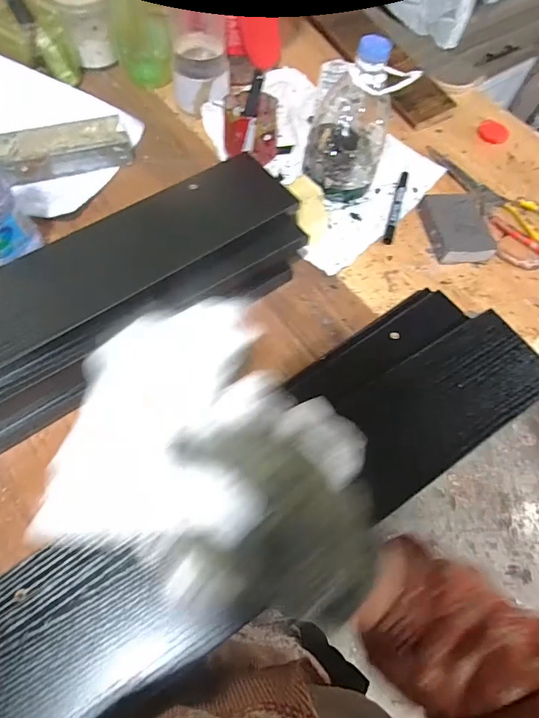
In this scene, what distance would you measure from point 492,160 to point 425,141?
0.103m

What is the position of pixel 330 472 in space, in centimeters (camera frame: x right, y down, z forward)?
(4.2, 7.7, 28.6)

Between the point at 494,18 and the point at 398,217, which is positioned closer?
the point at 398,217

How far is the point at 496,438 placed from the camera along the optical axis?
4.284ft

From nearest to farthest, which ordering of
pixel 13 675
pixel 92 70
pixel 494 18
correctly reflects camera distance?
1. pixel 13 675
2. pixel 92 70
3. pixel 494 18

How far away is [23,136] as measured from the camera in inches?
20.14

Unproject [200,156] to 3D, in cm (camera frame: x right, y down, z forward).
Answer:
(-9.6, -28.4, 58.9)

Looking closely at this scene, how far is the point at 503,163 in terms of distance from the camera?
634mm

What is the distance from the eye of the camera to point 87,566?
1.007 ft

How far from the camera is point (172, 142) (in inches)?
23.39

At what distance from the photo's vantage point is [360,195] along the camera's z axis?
57.8 cm

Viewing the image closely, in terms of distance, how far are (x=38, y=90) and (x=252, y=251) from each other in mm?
387

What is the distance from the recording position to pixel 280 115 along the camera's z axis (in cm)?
63.6

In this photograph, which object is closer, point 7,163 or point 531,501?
point 7,163

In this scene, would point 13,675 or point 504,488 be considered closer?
point 13,675

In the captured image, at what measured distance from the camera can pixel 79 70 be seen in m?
0.619

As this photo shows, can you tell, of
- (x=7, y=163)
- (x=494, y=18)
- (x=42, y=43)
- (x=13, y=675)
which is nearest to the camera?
(x=13, y=675)

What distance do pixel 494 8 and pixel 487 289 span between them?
3.532 ft

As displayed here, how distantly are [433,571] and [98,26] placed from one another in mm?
771

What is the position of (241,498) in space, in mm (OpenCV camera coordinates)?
(-14, 70, 212)

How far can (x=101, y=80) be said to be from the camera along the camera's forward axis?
0.626 metres

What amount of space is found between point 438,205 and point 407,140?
164 millimetres

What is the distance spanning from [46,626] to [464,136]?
0.785 meters
